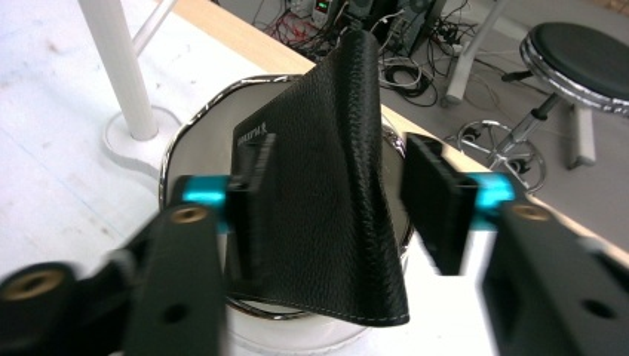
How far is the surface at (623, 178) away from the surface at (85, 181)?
Straight line: 1.842 m.
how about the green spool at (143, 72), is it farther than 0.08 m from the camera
I can't see the green spool here.
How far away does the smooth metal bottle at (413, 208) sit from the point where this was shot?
I can't find the smooth metal bottle in this picture.
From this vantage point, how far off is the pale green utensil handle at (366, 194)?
I can't tell, because I don't see any pale green utensil handle.
